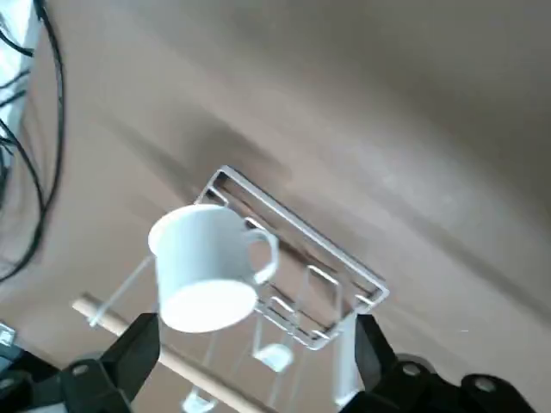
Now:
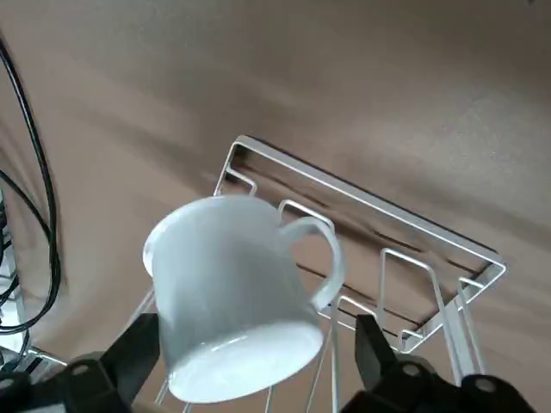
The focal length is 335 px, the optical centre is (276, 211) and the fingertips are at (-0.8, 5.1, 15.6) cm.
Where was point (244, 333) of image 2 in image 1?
[212, 280]
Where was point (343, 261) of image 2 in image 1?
[278, 265]
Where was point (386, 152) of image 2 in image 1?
[322, 198]
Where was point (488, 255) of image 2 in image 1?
[379, 282]
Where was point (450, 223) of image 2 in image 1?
[358, 255]
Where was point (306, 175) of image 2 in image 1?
[264, 202]
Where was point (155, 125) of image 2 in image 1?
[163, 144]
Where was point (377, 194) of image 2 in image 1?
[311, 225]
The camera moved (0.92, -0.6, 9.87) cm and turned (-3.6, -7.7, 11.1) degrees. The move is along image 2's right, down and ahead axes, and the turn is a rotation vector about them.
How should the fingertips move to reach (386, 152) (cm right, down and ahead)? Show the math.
Same point in image 1: (322, 198)
Lens distortion: small, but the point shifts too little to triangulate reliably
Depth by eye ≈ 23.2 cm
Right of the camera = (x - centre x) · depth / focal length = (386 - 276) · 23.2 / 335 = 7.6 cm
Down from the camera = (y - centre y) · depth / focal length = (152 - 211) · 23.2 / 335 = -4.1 cm
From the fingertips = (right, down, depth) - fingertips = (7.6, -4.1, 23.2) - (-0.8, 5.1, 15.6) = (8.4, -9.2, 7.6) cm
Between the fingers? no
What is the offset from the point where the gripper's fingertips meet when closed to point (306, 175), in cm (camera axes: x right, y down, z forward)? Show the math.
Same point in image 1: (264, 202)
Lens distortion: small
Without the rotation = (264, 202) rotated by (3.6, 7.7, -11.1) degrees = (305, 179)
Disparity in y = 179 - 175 = 4 px, too small to triangulate
Depth by eye ≈ 25.2 cm
Right of the camera = (x - centre x) · depth / focal length = (306 - 276) · 25.2 / 335 = 2.3 cm
Down from the camera = (y - centre y) · depth / focal length = (175 - 211) · 25.2 / 335 = -2.7 cm
From the fingertips = (right, down, depth) - fingertips = (2.3, -2.7, 25.2) - (-0.8, 5.1, 15.6) = (3.1, -7.8, 9.6) cm
Between the fingers? no
